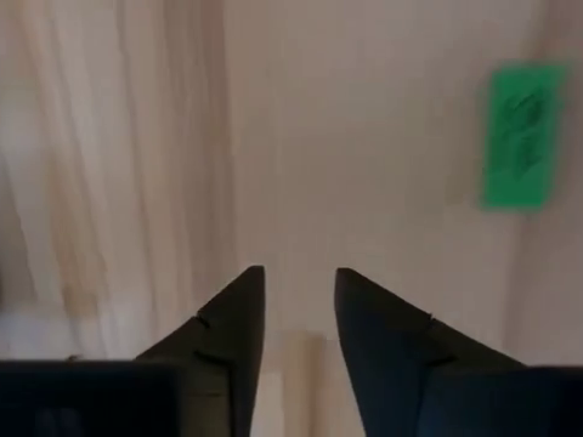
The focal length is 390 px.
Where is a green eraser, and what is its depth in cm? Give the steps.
Location: (521, 134)
Endpoints: (517, 209), (528, 63)
Apparent size = sqrt((528 - 517)^2 + (209 - 63)^2) = 146 px
Actual size: about 5.0 cm
Distance = focal length * actual size / apparent size = 390 * 5.0 / 146 = 13.4 cm
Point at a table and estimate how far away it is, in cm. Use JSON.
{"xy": [367, 145], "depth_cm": 15.5}
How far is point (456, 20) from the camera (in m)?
0.133
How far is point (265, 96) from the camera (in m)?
0.162
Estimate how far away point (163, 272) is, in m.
0.206
